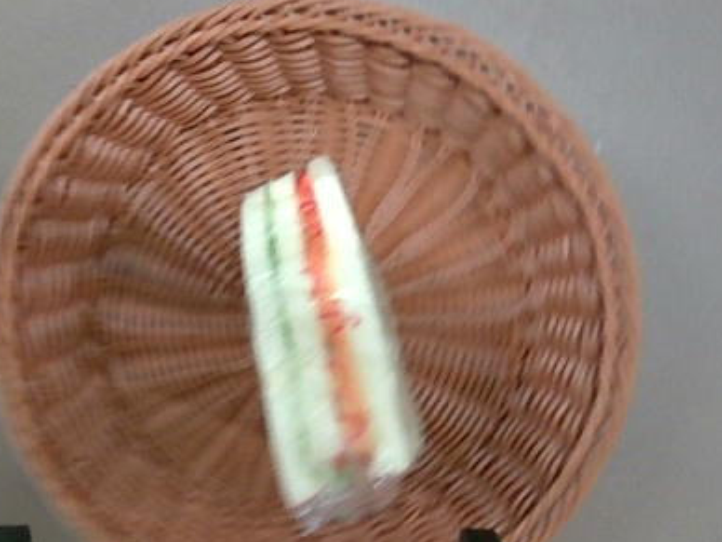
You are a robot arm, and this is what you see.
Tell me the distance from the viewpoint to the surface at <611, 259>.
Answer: ~31.0 cm
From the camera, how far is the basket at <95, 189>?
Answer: ~33.3 cm
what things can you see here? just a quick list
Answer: a sandwich and a wicker basket
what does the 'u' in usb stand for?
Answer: universal
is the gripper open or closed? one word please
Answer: open
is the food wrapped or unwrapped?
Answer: it's wrapped in clear plastic.
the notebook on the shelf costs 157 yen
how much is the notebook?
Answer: the notebook costs 157 yen.
